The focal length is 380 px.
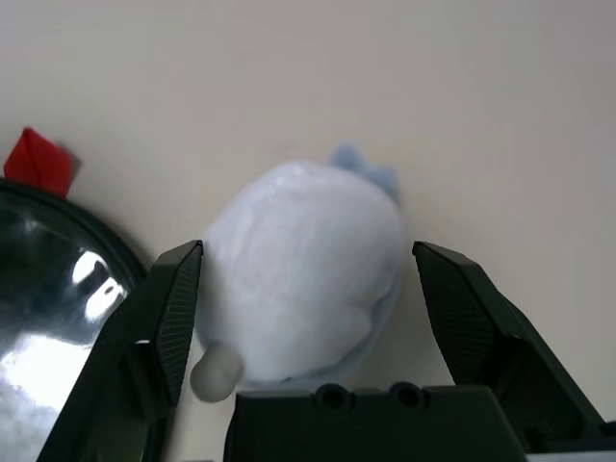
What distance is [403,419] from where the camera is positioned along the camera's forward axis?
61mm

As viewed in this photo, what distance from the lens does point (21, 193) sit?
6.38 inches

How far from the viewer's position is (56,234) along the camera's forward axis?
16.1cm

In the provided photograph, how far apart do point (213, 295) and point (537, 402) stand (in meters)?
0.096

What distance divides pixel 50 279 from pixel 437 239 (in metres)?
0.177

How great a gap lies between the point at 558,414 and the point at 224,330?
94 millimetres

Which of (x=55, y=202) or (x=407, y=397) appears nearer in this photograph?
(x=407, y=397)

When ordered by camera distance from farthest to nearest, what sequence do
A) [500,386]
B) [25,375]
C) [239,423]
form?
[25,375]
[500,386]
[239,423]

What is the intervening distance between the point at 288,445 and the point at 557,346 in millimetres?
185

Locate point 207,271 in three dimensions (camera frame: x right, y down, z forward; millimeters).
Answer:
(-33, 14, 131)

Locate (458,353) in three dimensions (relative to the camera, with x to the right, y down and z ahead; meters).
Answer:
(0.042, 0.033, 0.101)

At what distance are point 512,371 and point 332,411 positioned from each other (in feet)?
0.158

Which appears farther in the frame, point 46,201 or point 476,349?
point 46,201

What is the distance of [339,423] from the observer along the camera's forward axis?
0.196 feet

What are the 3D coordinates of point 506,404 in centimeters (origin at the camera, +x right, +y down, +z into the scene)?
(4.7, 4.0, 8.7)

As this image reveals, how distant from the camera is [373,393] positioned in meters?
0.065

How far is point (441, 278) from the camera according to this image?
112 millimetres

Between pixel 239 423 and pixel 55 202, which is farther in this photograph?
pixel 55 202

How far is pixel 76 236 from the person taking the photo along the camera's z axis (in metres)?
0.162

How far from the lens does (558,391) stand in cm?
7.2

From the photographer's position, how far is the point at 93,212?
172mm

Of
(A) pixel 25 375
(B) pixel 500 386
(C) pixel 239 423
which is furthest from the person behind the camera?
(A) pixel 25 375

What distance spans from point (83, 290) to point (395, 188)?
150 mm
